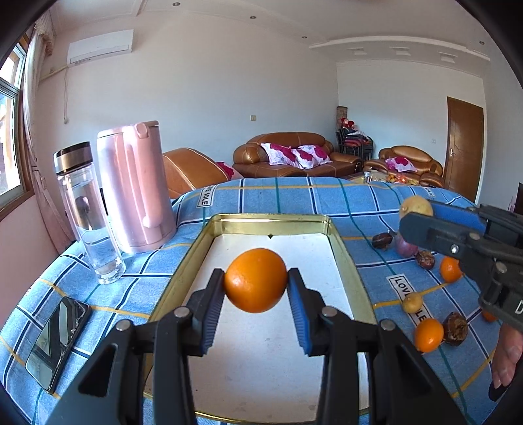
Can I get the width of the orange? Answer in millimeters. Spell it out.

thirty-four millimetres

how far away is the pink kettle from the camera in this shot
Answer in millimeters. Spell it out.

two hundred seventy-six millimetres

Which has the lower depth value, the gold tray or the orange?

the orange

